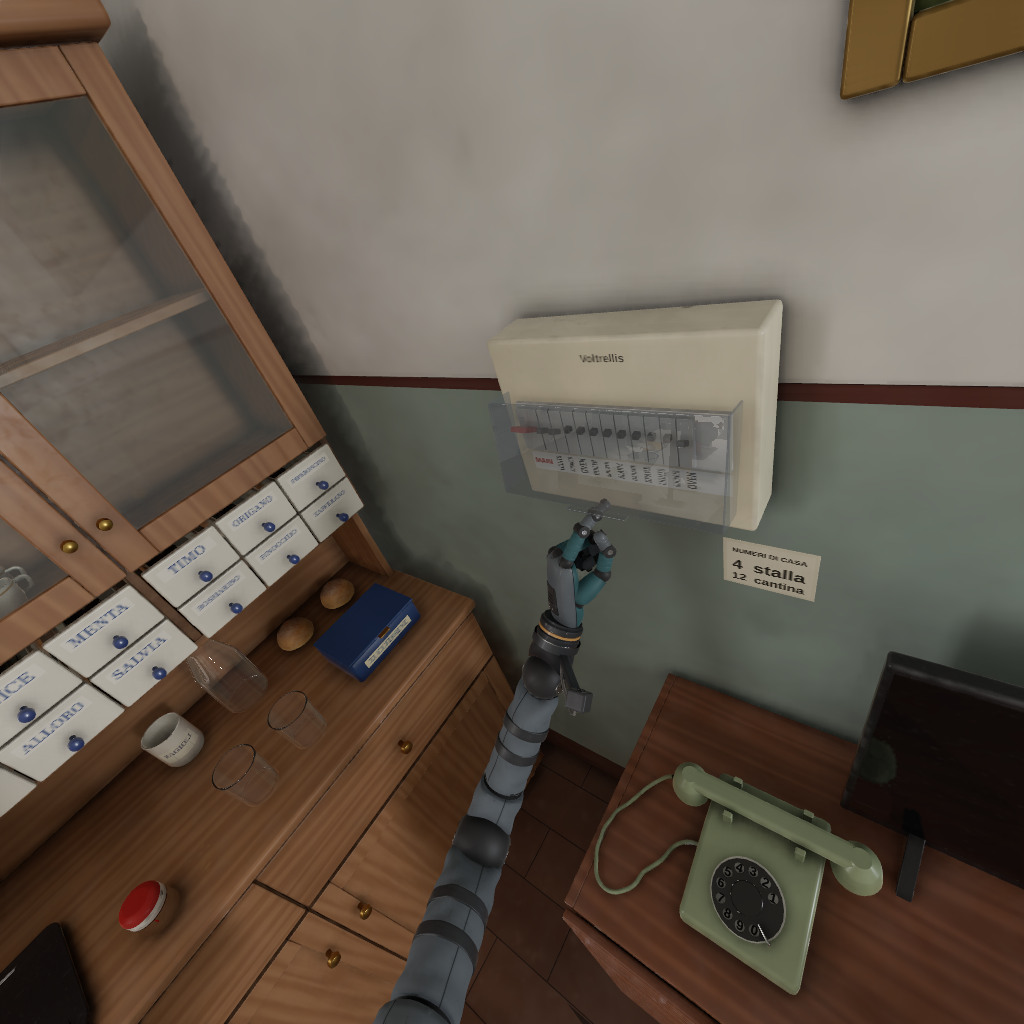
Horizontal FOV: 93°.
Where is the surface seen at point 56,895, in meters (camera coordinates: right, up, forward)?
(-0.826, -0.696, 0.871)

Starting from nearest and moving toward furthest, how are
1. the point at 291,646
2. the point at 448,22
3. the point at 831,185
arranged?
the point at 831,185 < the point at 448,22 < the point at 291,646

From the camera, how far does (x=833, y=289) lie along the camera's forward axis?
432 millimetres

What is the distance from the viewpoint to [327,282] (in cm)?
82.0

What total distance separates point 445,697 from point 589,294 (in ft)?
3.100

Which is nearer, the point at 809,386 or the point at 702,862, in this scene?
the point at 809,386

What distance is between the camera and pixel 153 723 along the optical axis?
101.6 centimetres

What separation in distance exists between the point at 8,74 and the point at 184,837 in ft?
3.860

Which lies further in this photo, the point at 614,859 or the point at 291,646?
the point at 291,646

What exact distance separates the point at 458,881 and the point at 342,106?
3.185ft

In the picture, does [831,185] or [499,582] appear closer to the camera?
[831,185]

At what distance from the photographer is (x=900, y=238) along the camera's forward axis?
0.386 meters

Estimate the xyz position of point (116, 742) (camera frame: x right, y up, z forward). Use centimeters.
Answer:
(-84.9, -49.5, 103.2)

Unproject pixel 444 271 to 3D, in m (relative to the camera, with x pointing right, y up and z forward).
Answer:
(-0.093, 0.333, 0.665)

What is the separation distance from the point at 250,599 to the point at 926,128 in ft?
3.601

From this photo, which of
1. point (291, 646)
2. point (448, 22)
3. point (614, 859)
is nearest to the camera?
point (448, 22)

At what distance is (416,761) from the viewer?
1.112m

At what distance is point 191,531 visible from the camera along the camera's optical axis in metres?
0.918

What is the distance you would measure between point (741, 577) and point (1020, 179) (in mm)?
503

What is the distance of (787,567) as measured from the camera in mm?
655

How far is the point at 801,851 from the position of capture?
0.638 metres

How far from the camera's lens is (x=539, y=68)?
0.451 metres

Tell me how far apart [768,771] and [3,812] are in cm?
118.1
